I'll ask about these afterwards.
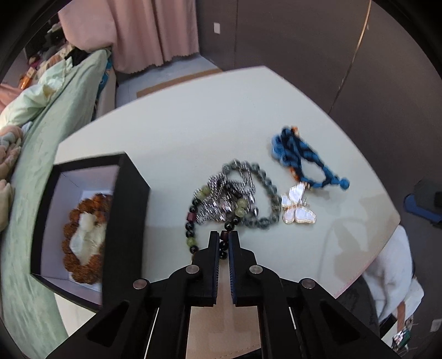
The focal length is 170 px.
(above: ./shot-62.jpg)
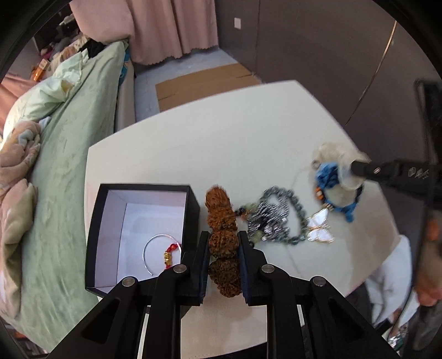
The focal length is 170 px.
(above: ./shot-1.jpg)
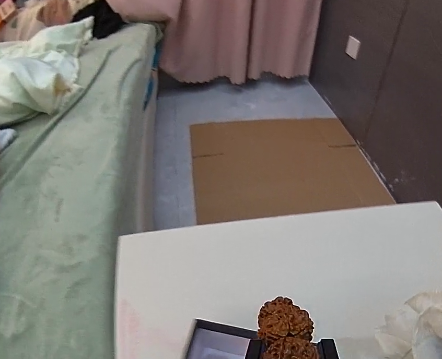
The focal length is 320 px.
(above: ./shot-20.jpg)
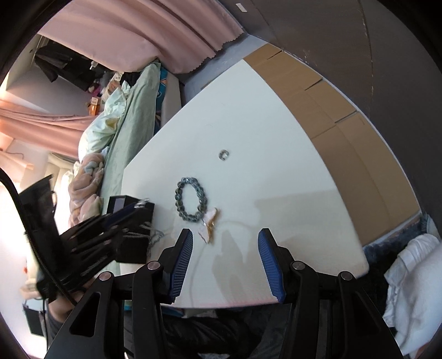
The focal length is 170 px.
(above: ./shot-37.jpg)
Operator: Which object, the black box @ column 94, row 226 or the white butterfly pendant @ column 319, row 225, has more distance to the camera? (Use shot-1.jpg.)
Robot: The white butterfly pendant
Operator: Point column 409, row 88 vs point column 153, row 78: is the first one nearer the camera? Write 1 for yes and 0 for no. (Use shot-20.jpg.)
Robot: 1
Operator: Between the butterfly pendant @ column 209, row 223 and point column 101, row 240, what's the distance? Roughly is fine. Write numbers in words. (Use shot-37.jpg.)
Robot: Twelve centimetres
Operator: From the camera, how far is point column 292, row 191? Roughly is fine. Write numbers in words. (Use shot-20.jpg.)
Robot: One hundred eight centimetres
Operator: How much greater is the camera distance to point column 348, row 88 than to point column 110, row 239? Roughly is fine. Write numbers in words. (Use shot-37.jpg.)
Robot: Thirty-one centimetres
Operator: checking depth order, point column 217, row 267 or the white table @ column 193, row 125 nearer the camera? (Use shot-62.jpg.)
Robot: Point column 217, row 267
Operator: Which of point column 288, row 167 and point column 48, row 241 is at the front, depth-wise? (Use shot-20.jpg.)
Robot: Point column 48, row 241
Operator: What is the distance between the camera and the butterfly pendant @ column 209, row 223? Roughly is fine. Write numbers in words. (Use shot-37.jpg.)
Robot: Nineteen centimetres
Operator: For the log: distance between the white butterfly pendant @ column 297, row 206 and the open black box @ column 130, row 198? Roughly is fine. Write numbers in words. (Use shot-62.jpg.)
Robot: Fourteen centimetres
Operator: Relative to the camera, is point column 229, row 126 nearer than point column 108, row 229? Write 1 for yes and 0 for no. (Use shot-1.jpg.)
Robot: 0
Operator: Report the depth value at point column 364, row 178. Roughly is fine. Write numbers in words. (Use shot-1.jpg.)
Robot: Fourteen centimetres
